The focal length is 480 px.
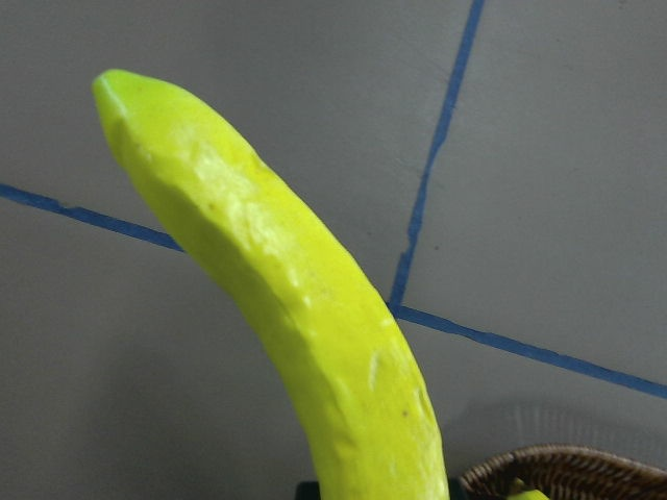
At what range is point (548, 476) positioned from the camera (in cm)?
33.4

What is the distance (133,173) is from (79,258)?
279 mm

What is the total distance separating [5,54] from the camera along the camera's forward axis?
15.26 inches

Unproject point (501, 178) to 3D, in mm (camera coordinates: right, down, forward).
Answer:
(137, -57, 395)

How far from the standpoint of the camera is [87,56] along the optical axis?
1.283 ft

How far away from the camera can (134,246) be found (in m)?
0.371

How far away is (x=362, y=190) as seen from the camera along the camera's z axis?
0.387 metres

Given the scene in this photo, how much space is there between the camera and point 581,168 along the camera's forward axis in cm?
40.0

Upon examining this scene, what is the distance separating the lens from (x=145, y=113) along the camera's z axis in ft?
0.419

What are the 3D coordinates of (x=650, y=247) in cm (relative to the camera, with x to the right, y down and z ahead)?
(25.9, -0.1, 39.3)

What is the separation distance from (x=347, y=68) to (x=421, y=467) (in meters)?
0.349

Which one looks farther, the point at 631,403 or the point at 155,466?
the point at 631,403

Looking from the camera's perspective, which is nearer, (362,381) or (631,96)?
(362,381)

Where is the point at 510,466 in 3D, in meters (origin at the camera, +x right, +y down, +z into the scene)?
(0.117, 0.145, 0.321)

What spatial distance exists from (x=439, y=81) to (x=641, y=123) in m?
0.177

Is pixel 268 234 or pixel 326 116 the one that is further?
pixel 326 116

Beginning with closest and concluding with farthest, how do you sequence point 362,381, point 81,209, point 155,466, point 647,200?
point 362,381, point 155,466, point 81,209, point 647,200

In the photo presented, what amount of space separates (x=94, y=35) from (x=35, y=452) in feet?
1.069

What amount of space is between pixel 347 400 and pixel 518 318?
29.6 centimetres

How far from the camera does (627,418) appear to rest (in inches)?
14.62

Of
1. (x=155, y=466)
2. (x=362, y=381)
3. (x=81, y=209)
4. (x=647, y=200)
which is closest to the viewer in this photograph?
(x=362, y=381)

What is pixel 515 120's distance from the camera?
0.403 metres

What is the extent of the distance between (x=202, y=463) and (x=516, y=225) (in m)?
0.302
